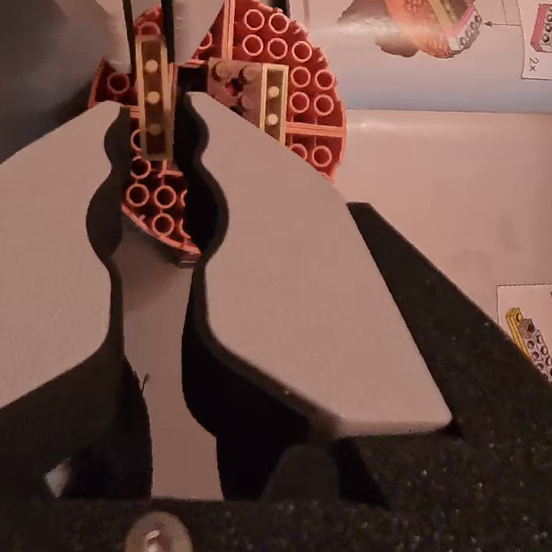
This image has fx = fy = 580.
Query: For this image, determine the depth of the plate at (286, 52).
Result: Roughly 6.8 in from the viewpoint.
Query: Distance from point (527, 371) to the plate at (286, 52)?
Result: approx 5.0 in
Query: What's the z-distance of point (139, 164) from the camera?
Result: Its depth is about 6.4 in.
